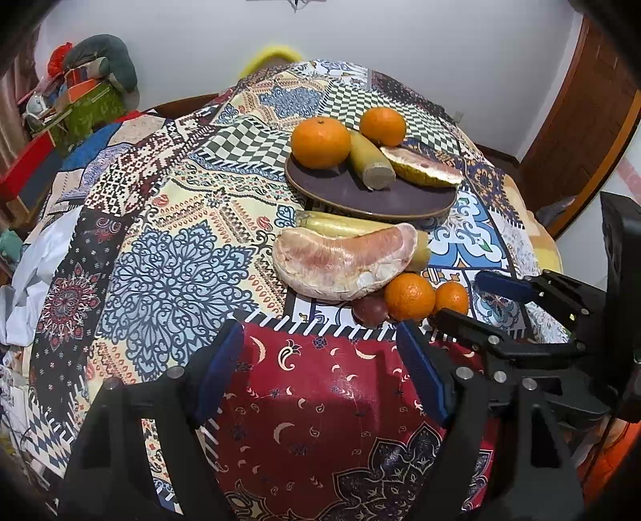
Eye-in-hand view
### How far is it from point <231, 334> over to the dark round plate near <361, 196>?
187 mm

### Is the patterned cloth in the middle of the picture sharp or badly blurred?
Fairly sharp

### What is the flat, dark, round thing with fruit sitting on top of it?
A plate

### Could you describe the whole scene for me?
A bed or table is covered with a colourful patchwork-patterned cloth, and fruit is arranged on and around a dark plate. Black gripper jaws reach in from the bottom of the view, and there is a pale wall, a wooden door and a pile of clutter in the background.

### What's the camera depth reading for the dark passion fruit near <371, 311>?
160 mm

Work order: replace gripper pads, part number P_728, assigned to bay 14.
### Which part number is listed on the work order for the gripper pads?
The part number listed is P_728.

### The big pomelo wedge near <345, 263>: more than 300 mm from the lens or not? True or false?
false

